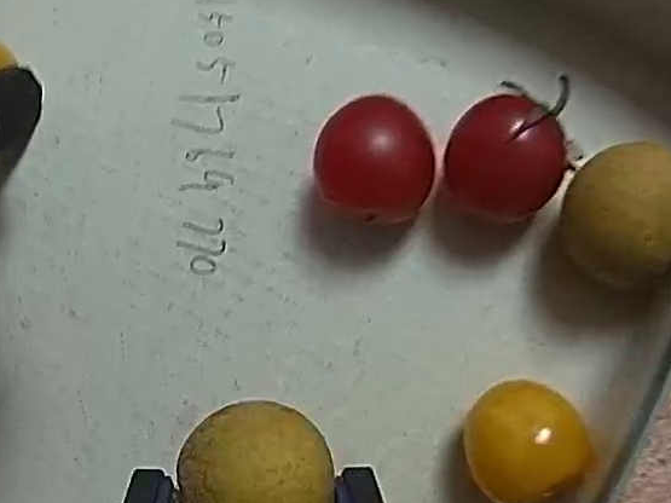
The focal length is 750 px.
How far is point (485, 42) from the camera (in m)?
0.139
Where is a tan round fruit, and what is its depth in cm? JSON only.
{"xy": [254, 501], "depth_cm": 10.4}
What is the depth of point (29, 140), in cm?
16.5
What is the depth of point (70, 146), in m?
0.161
